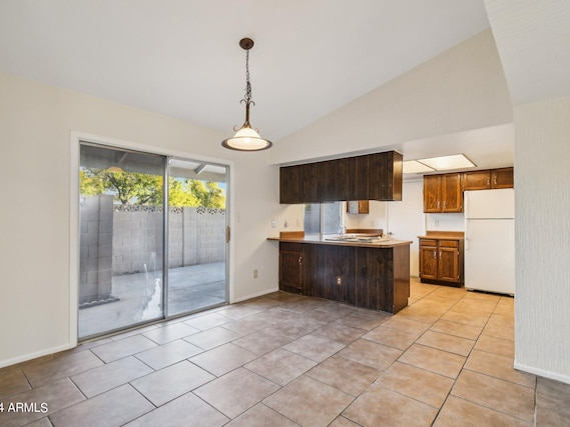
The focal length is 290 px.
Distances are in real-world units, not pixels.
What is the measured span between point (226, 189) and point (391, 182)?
7.80 ft

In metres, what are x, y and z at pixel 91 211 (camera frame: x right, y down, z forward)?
(-2.08, -0.02, 3.22)

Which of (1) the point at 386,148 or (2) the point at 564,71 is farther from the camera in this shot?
(1) the point at 386,148

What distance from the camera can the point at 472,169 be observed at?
513 cm

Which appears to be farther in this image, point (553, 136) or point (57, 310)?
point (57, 310)

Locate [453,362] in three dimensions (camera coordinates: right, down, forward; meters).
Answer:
(1.51, 1.33, 2.53)

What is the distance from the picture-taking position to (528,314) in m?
2.37

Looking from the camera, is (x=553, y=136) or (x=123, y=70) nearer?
(x=553, y=136)

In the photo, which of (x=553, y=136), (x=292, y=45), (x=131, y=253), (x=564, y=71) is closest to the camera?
(x=564, y=71)

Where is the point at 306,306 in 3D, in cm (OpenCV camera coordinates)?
(31, 135, 421)

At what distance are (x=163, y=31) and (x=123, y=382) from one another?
2.88 metres

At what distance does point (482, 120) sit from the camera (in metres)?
2.82

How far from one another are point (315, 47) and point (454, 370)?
128 inches

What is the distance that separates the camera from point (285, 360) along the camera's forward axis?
2.62 meters

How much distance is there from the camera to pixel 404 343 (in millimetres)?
2932

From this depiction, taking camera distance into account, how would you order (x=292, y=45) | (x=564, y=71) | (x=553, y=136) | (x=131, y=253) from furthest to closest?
1. (x=131, y=253)
2. (x=292, y=45)
3. (x=553, y=136)
4. (x=564, y=71)

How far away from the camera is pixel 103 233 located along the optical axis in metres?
3.31

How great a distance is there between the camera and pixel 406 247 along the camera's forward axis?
4.24 meters

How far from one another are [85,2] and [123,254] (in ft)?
7.95

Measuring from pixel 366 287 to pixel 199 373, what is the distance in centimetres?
249

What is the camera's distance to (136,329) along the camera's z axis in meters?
3.45

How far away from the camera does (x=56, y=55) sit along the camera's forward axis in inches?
101

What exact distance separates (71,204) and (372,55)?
11.3 feet
